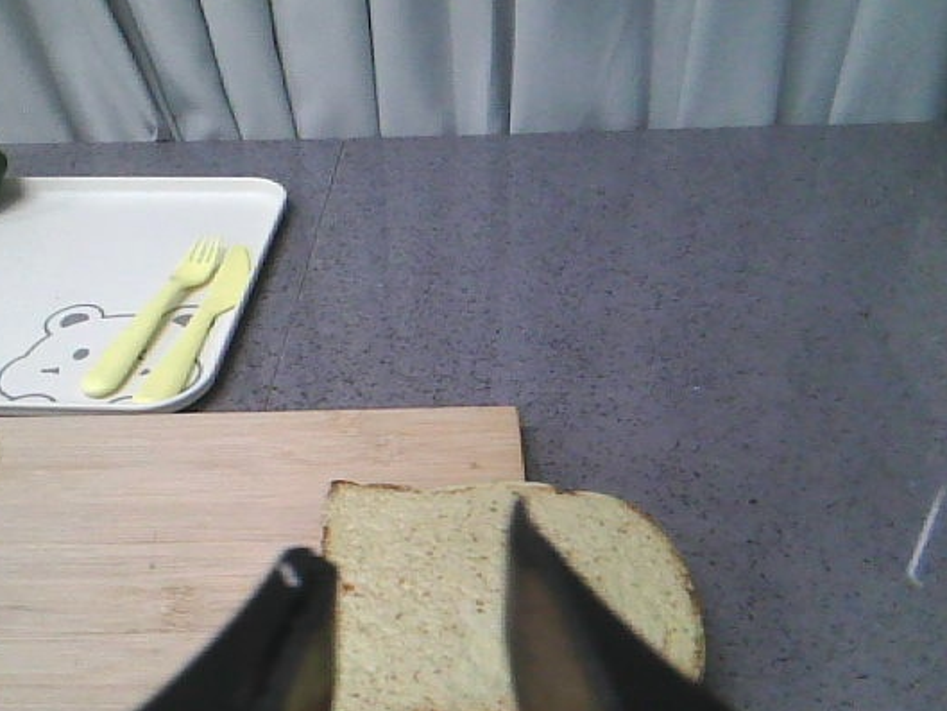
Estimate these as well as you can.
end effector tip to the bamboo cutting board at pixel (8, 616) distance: 29 centimetres
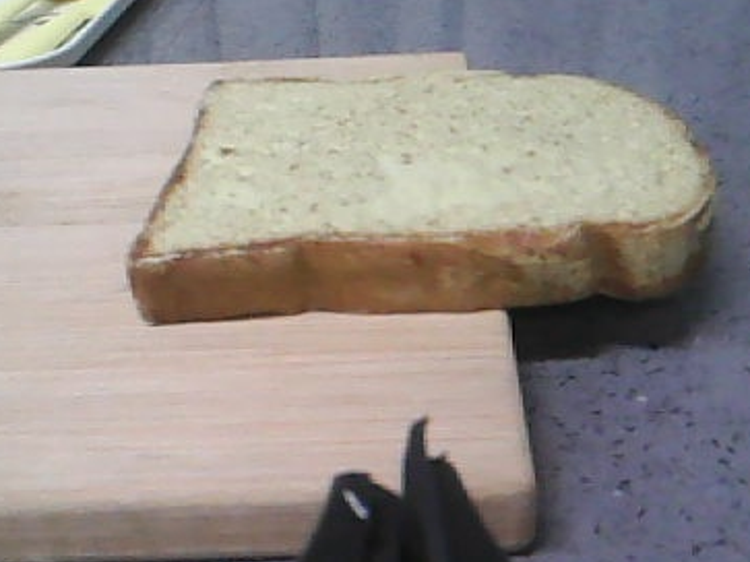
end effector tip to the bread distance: 15 centimetres
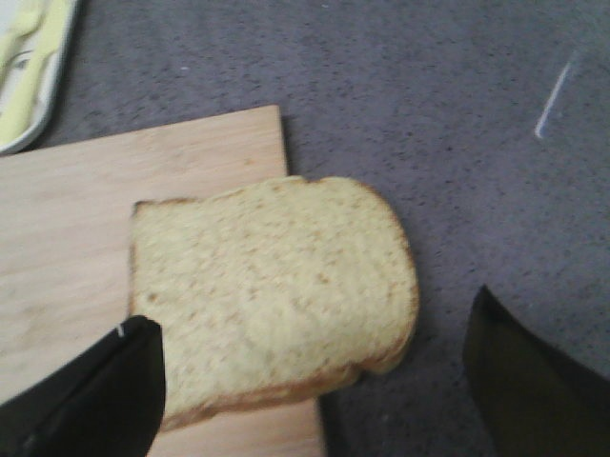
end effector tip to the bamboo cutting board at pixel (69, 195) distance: 24 centimetres
